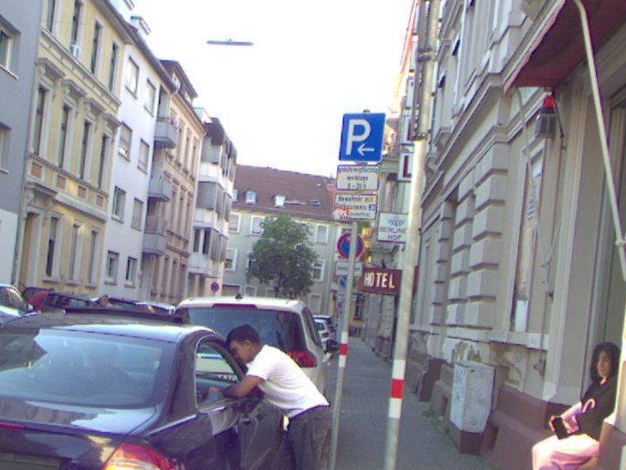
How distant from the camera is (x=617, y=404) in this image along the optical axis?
273 inches

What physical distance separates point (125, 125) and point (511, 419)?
98.6ft

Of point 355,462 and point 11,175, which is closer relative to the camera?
point 355,462

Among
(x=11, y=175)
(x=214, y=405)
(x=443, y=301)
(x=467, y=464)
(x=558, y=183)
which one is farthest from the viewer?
(x=11, y=175)

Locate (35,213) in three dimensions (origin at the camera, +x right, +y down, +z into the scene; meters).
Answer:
(-8.87, -0.71, 27.09)

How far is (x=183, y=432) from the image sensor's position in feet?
12.7

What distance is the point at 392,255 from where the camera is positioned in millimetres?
39878

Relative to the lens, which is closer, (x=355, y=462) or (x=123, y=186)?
(x=355, y=462)

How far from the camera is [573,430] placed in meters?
7.10

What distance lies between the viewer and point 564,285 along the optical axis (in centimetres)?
881

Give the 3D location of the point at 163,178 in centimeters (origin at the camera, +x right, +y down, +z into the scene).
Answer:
(-747, -274, 4305)

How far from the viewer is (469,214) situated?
48.1 feet

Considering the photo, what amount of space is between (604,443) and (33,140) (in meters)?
22.9

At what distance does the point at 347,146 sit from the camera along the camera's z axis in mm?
7991

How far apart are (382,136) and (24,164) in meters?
20.1

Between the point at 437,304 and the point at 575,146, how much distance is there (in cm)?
941

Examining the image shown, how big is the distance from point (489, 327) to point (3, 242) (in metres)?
16.6

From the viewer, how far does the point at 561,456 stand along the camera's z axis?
22.8 ft

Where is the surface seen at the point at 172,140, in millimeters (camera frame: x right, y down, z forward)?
(-7149, -4652, 44221)

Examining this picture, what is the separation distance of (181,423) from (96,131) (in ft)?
99.5

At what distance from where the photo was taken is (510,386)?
10.7 m

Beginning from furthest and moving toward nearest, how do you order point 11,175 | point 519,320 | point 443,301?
point 11,175
point 443,301
point 519,320

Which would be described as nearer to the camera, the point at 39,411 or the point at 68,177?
the point at 39,411
